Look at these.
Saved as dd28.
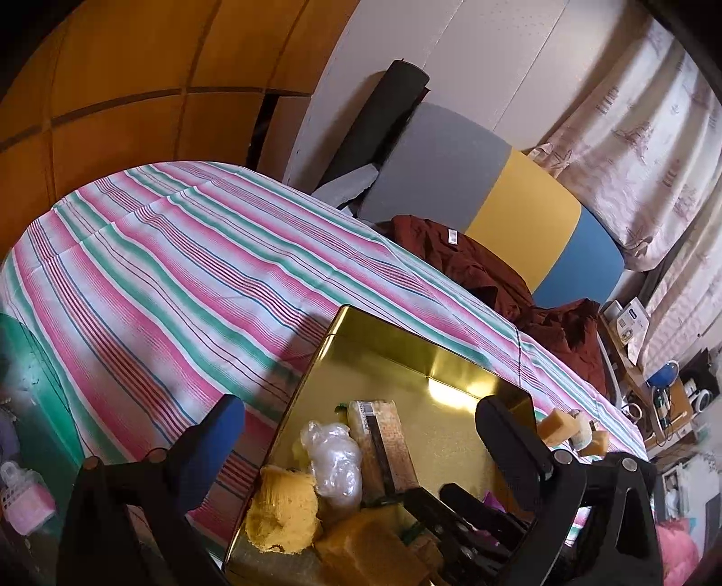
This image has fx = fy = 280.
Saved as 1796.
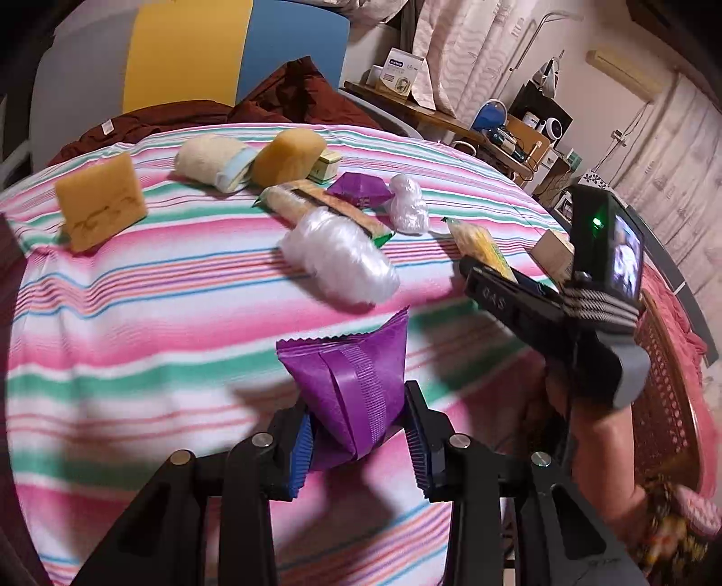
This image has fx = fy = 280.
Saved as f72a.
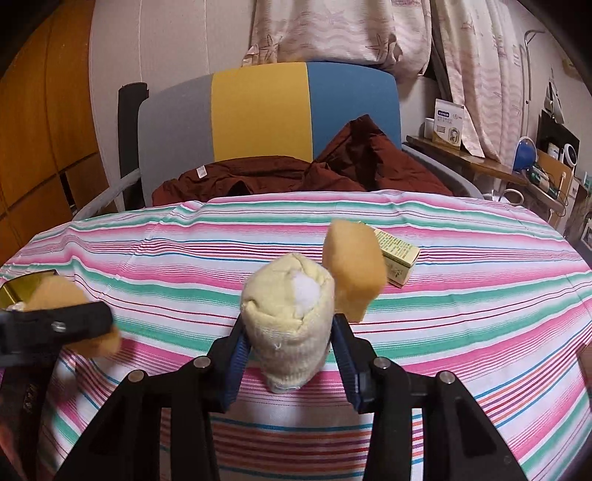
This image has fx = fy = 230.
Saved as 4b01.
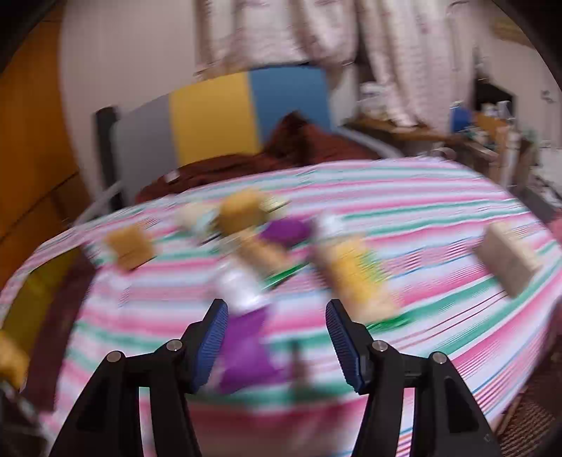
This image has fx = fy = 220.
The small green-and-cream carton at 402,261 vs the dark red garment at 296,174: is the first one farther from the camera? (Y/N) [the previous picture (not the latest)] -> N
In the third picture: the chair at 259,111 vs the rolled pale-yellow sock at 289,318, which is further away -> the chair
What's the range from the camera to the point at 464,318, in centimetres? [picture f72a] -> 15.0 cm
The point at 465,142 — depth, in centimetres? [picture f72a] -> 74.5 cm
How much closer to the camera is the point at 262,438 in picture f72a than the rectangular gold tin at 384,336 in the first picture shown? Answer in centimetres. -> 20.7 cm
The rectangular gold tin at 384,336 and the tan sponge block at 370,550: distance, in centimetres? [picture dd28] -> 21.7 cm
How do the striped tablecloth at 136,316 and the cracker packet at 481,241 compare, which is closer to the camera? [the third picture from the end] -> the striped tablecloth
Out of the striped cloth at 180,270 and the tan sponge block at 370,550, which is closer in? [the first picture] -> the tan sponge block
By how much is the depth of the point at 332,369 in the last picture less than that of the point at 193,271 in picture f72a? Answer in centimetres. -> 6.9 cm
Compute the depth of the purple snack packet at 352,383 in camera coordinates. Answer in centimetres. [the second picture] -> 8.8 cm
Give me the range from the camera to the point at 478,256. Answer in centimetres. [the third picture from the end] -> 23.1 cm
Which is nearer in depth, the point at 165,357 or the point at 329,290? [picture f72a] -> the point at 329,290
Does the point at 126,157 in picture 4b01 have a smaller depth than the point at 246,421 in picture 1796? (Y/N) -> N
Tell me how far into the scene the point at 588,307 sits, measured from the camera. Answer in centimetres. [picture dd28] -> 73.1 cm
